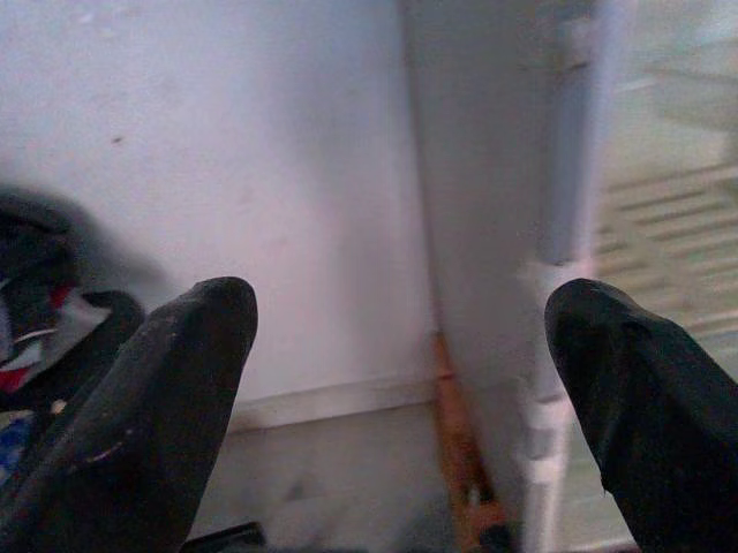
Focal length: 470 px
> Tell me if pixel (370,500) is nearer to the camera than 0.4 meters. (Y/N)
N.
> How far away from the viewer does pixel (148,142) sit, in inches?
Approximately 24.6 inches.
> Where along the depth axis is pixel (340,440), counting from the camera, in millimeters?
Approximately 933 millimeters.
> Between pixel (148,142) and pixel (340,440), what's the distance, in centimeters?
Approximately 63.8 centimeters.
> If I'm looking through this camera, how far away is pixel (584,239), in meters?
Approximately 0.202 meters.
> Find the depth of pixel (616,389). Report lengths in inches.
Approximately 3.0 inches.
